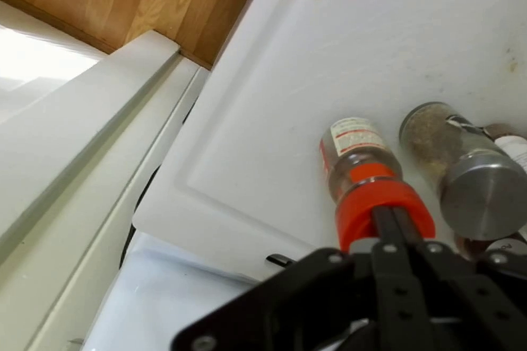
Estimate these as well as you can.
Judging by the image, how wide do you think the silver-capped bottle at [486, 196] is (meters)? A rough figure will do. About 0.04 meters across.
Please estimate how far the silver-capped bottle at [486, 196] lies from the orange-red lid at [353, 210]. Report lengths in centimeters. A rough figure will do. Close to 7 centimeters.
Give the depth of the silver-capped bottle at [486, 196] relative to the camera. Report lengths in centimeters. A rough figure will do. 19 centimeters.
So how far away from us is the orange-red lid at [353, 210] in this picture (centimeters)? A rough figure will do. Its depth is about 17 centimeters.
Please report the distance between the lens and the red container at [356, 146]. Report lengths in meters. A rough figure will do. Maybe 0.21 meters.
